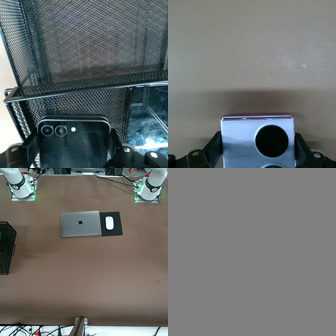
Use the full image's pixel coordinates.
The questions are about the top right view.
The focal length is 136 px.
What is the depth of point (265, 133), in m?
0.130
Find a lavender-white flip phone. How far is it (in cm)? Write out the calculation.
Position in the image: (257, 140)
Endpoints: (222, 141), (294, 140)
Span in the image = √((294 − 222)² + (141 − 140)²) = 72 px
True span ≈ 7.1 cm
Distance from the camera = focal length × true span ÷ span in the image = 136 × 7.1 ÷ 72 = 13.4 cm
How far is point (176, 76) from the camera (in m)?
0.151
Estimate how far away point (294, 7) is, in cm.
14.0
